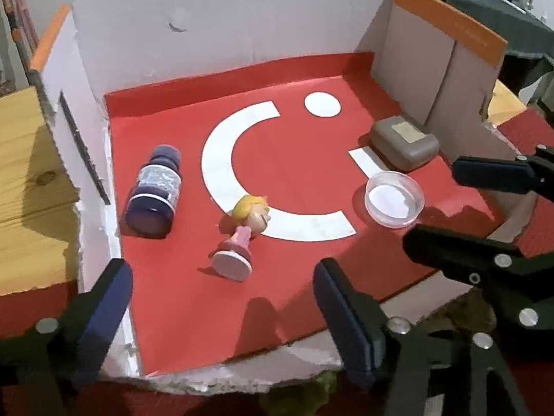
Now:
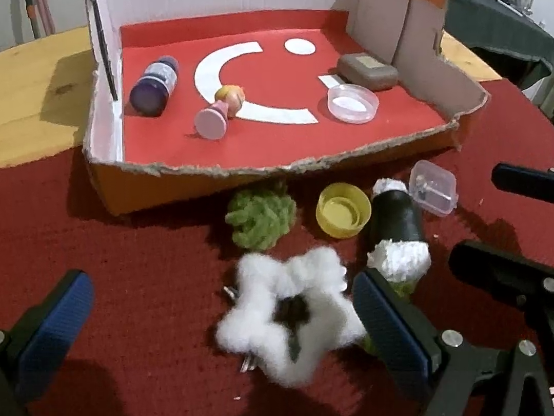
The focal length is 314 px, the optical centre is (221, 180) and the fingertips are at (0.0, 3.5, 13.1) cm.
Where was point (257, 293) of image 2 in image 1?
out of view
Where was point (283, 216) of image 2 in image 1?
[325, 391]
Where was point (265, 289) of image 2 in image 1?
out of view
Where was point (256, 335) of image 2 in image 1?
out of view
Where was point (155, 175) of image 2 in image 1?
[179, 394]
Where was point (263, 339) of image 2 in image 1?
out of view
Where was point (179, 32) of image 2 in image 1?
[178, 94]
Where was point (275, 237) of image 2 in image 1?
[315, 410]
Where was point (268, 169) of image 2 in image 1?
[312, 366]
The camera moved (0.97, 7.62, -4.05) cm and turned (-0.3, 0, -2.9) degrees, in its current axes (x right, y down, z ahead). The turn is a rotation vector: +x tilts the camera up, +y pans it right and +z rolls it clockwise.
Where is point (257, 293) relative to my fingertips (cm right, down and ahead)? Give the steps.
In image 1: out of view, so can't triangulate
Depth by eye: about 13.0 cm
Right of the camera: about 1.5 cm
Down from the camera: about 4.9 cm
Offset = (right, down, depth) - fingertips = (1.5, 4.9, 13.0) - (0.0, 3.5, 13.1) = (1.5, 1.4, -0.1) cm
If I closed now, would that point be between the fingertips? maybe
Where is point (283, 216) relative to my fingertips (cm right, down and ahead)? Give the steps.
In image 1: (325, 391)
Lens distortion: too large to triangulate
Depth by eye: about 14.6 cm
Right of the camera = (x - centre x) * depth / focal length = (283 - 221) * 14.6 / 314 = 2.9 cm
Down from the camera = (y - centre y) * depth / focal length = (216 - 180) * 14.6 / 314 = 1.7 cm
Offset = (right, down, depth) - fingertips = (2.9, 1.7, 14.6) - (0.0, 3.5, 13.1) = (2.9, -1.8, 1.5) cm
If I closed now, would that point be between the fingertips? no
